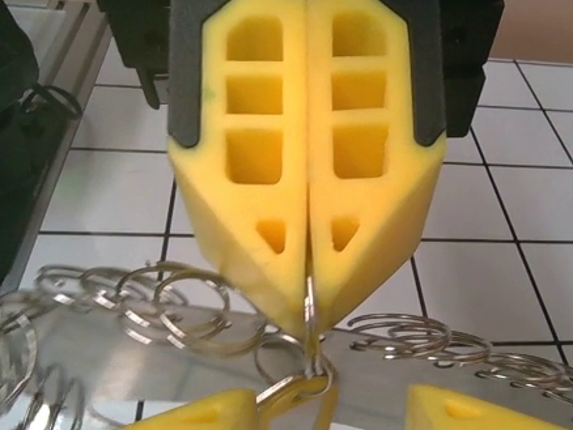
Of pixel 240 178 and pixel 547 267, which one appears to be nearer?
pixel 240 178

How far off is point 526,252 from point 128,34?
15.62 inches

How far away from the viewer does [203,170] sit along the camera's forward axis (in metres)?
0.092

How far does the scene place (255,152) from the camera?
9.6 cm

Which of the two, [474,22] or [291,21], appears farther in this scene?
[474,22]

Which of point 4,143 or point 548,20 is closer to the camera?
point 4,143

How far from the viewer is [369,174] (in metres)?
0.100

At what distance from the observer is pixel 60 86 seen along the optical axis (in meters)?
0.542

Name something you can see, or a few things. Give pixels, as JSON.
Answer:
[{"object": "keyring", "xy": [207, 294]}]

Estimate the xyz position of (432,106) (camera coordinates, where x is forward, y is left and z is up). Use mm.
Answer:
(93, -27, 20)

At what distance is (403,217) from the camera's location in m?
0.092

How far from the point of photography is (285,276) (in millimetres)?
87

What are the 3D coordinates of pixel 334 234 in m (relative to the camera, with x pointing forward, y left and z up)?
(0.090, -0.008, -0.003)

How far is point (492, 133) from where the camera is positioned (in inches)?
21.43

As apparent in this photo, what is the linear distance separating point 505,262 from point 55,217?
373 mm

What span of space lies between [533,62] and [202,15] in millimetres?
669

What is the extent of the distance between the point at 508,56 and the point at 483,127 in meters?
0.224

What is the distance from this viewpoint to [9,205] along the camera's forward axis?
1.377ft
